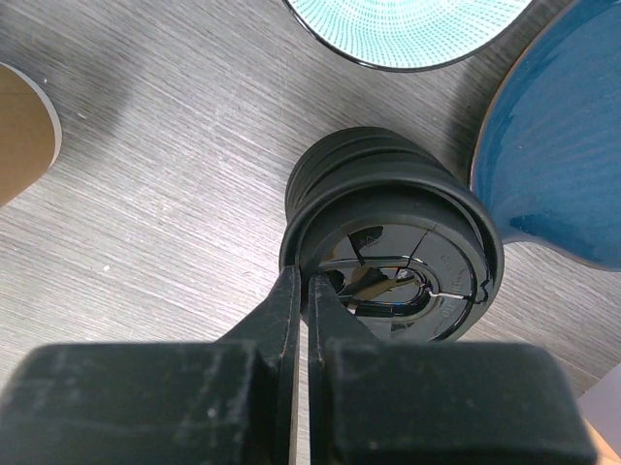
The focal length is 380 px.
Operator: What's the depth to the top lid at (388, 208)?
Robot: The camera is 124 mm from the top lid at (388, 208).
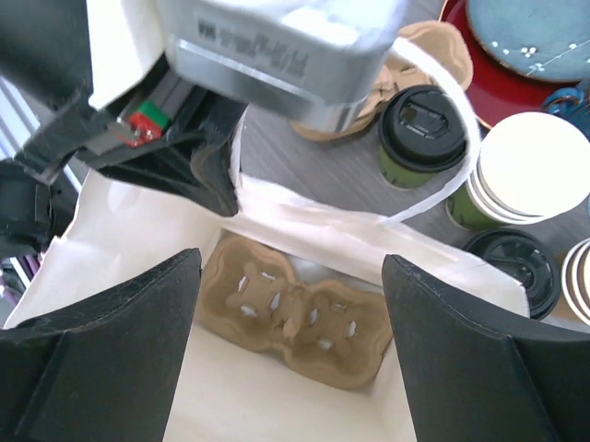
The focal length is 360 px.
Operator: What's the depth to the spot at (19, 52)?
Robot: The camera is 100 mm from the spot at (19, 52).
